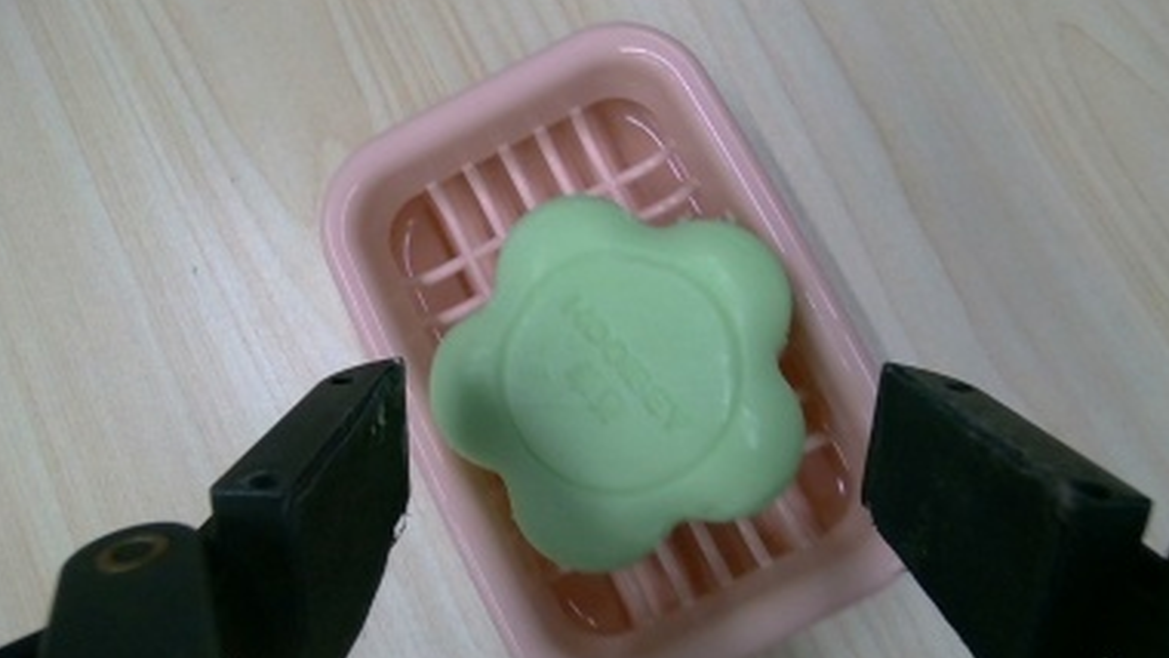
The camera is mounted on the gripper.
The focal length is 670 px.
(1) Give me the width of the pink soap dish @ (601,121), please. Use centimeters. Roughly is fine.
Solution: That'd be about 9 centimeters.
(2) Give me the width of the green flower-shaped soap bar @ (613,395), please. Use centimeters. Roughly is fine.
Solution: That'd be about 6 centimeters.
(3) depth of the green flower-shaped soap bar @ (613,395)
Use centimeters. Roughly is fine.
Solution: It's about 11 centimeters away.
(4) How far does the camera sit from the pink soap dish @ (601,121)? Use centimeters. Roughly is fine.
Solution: Somewhere near 16 centimeters.
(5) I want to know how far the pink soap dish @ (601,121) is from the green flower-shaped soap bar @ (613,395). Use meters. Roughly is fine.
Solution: I'd say 0.08 meters.
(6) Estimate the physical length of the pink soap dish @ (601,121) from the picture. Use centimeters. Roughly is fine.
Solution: Around 12 centimeters, longest side.
